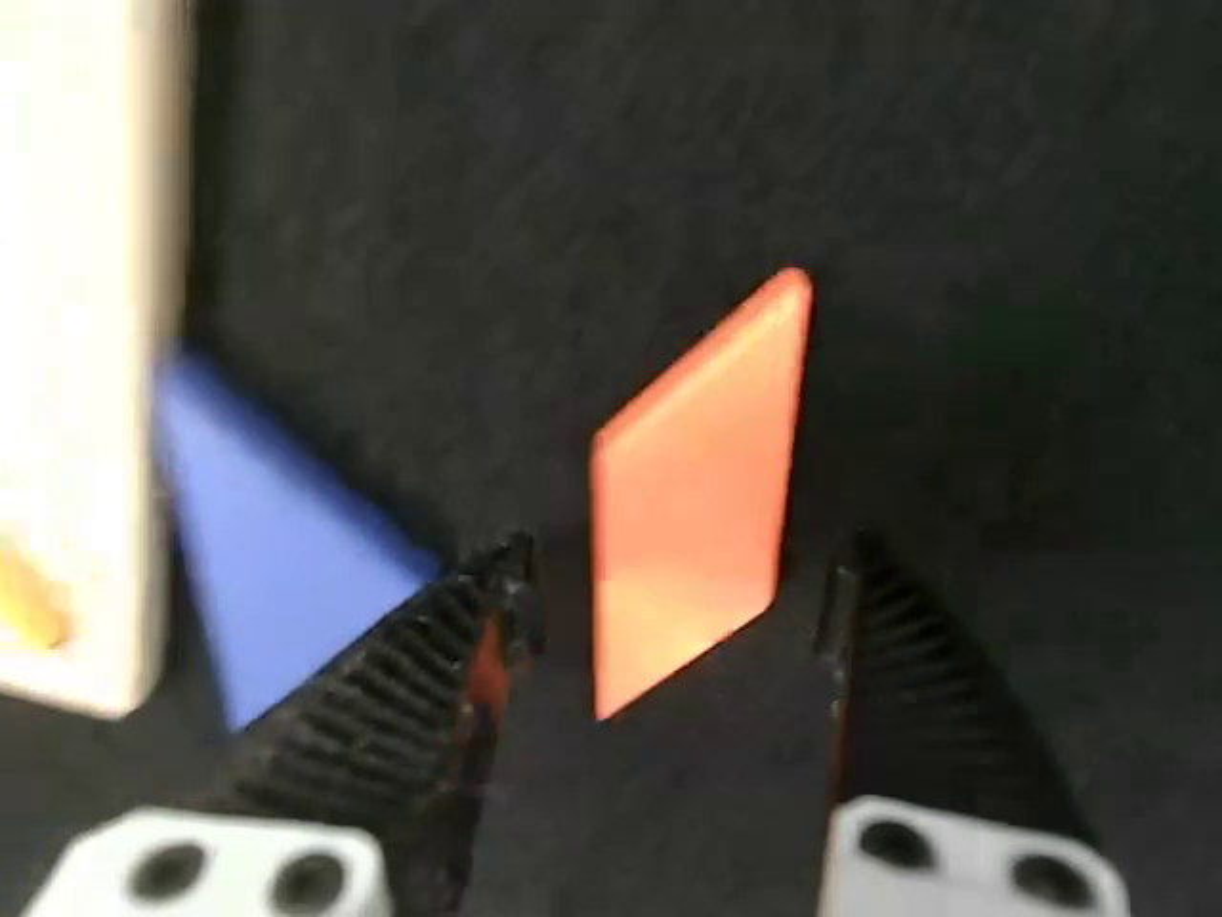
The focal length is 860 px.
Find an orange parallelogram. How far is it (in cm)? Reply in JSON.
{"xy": [697, 480], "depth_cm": 12.0}
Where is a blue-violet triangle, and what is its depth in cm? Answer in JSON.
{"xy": [270, 537], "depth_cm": 12.5}
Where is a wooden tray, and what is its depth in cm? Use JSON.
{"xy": [86, 344], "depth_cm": 11.5}
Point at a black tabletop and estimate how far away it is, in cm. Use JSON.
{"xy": [955, 172], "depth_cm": 10.3}
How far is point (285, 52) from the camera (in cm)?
10.1
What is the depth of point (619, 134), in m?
0.10
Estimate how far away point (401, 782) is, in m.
0.09
